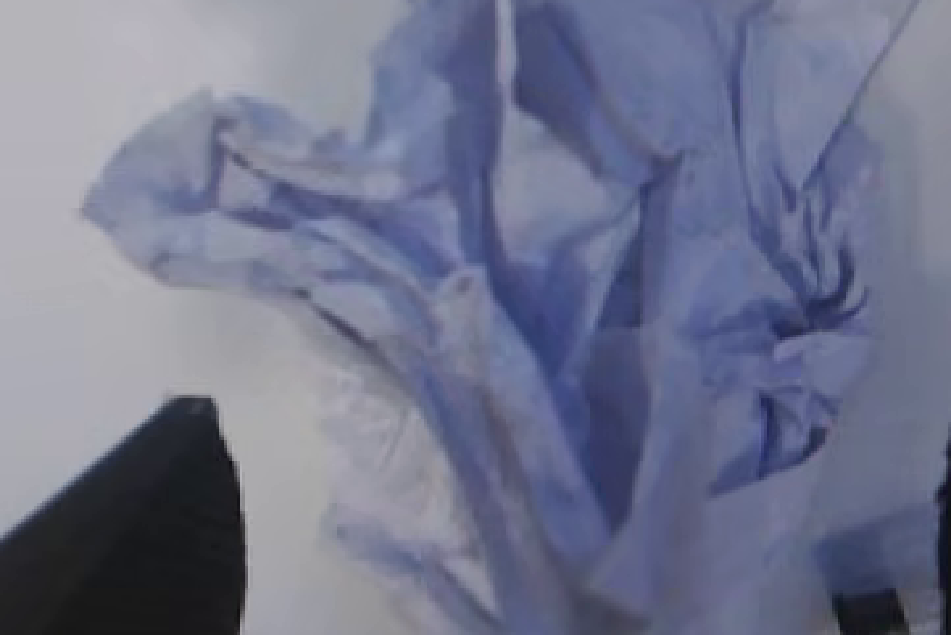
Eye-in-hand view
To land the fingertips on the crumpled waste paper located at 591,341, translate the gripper 0.1 centimetres to the right, 0.6 centimetres up and 0.6 centimetres forward.
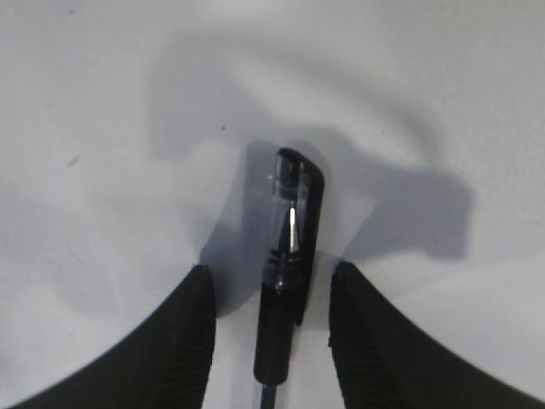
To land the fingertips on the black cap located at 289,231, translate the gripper 0.5 centimetres to the right, 1.8 centimetres up and 0.5 centimetres back.
